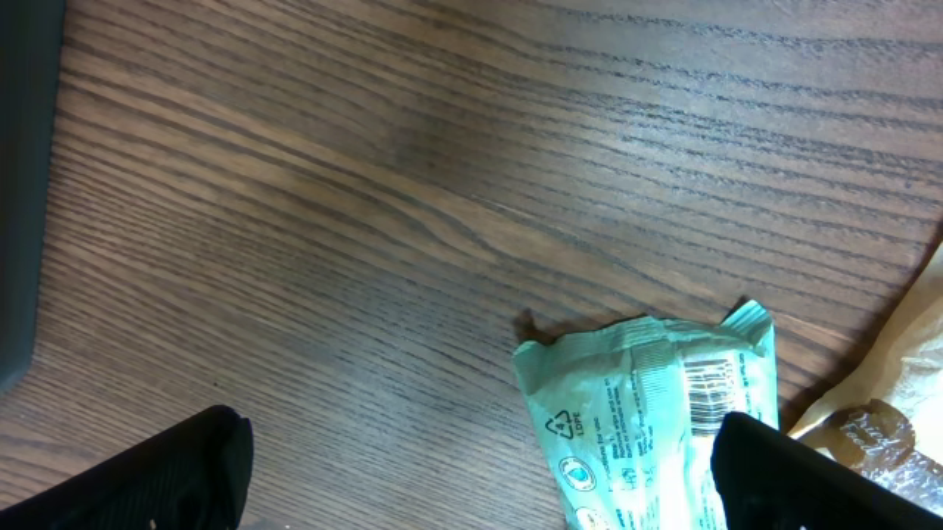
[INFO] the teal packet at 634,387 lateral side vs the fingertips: right
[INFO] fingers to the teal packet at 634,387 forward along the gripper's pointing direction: 44 mm
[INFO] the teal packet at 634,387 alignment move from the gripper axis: right 50 mm, down 26 mm
